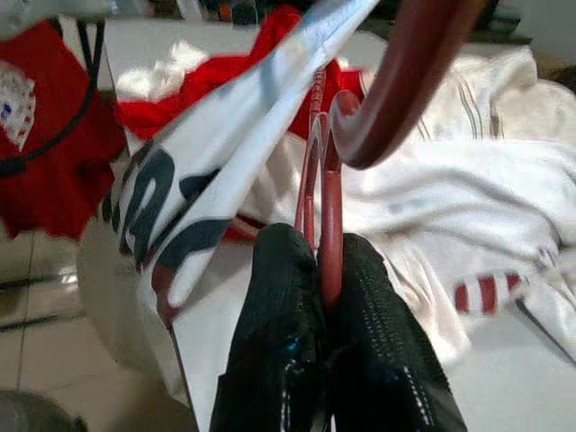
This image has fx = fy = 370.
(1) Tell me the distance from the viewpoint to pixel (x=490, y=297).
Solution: 25.9 centimetres.
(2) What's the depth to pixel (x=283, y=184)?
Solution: 26.7 centimetres.
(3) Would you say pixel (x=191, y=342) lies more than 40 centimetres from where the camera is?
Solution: No.
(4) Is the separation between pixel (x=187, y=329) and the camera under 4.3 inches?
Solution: No.
